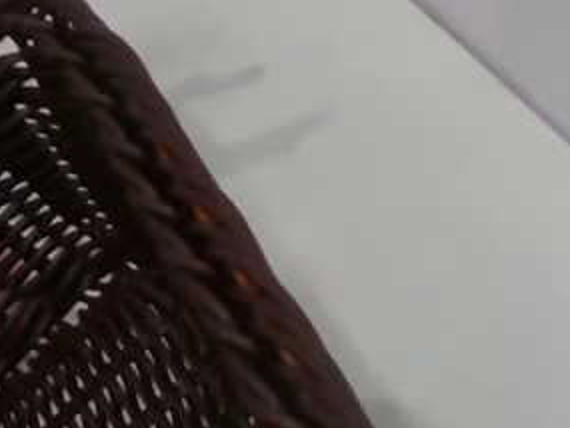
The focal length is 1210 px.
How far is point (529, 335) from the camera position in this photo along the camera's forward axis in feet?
1.574

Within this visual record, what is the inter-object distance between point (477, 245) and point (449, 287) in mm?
29

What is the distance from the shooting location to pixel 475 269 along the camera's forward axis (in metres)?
0.513

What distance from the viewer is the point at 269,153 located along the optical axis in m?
0.598

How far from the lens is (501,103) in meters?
0.600

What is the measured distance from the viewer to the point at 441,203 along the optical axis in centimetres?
55.0

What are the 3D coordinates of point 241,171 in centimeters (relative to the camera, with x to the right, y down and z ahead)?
(-2.1, -2.1, 59.0)

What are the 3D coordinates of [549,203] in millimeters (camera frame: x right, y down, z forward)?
(114, -5, 539)

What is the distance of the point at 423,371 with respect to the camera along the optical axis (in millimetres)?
472

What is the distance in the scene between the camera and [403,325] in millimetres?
493

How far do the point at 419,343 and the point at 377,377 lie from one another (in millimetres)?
24

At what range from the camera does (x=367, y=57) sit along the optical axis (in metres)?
0.653

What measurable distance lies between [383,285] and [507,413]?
0.086m

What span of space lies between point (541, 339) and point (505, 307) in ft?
0.074

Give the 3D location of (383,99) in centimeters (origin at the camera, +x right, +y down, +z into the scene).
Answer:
(4.9, -5.8, 62.0)

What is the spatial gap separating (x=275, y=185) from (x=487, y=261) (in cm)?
11.4

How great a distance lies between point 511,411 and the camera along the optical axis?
452mm

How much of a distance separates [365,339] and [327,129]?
0.489 feet
